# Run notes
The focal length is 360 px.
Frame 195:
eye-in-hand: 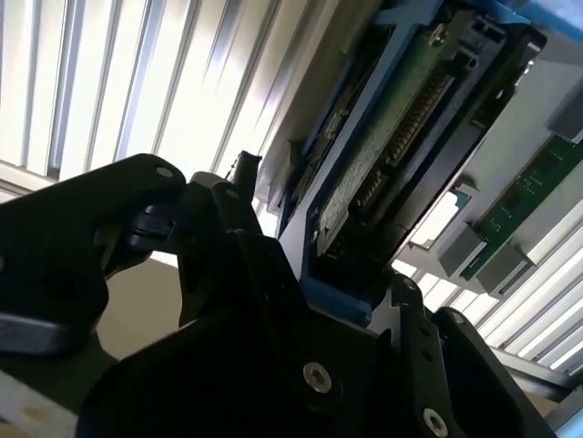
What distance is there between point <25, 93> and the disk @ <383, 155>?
23.0 centimetres.

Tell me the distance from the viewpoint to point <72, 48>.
20.6 centimetres.

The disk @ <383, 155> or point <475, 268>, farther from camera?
Point <475, 268>.

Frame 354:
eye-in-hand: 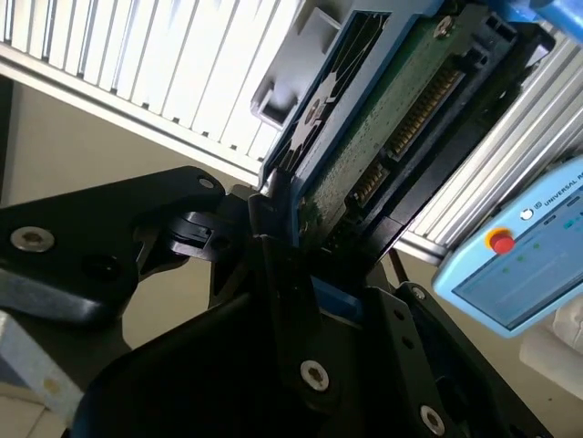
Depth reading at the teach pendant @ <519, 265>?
53.9 centimetres.

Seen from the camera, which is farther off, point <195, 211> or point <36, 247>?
Point <195, 211>.

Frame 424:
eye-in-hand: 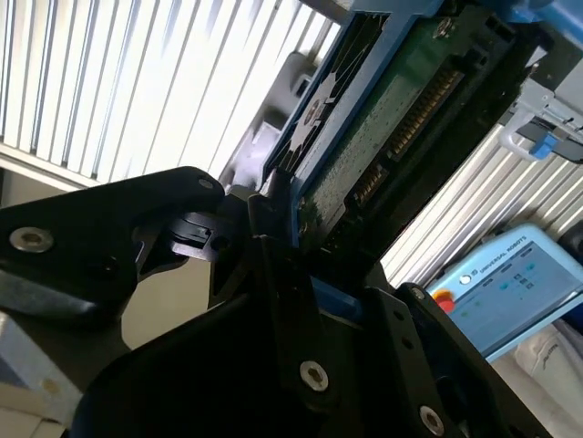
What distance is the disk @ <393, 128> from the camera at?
9.8 centimetres.

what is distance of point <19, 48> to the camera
41.6 centimetres.

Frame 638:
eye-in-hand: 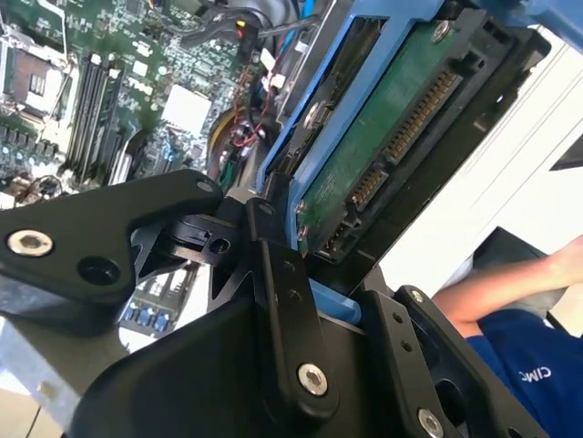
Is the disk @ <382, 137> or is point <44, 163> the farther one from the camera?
Point <44, 163>.

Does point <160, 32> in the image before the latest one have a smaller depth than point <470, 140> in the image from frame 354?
No.

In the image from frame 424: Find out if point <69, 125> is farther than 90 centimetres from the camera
No.

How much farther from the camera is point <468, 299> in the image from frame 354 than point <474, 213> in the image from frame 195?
32.1 centimetres.

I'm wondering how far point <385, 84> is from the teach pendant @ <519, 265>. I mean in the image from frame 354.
54.3 centimetres.

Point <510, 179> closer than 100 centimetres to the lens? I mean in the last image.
Yes.

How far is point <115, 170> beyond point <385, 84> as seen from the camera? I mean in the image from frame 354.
128.7 centimetres.

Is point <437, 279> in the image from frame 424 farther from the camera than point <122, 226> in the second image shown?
Yes.

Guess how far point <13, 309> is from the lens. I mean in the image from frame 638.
6.3 centimetres.

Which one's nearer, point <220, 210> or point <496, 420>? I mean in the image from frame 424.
Point <496, 420>.

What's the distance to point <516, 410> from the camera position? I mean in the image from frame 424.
8.6 centimetres.

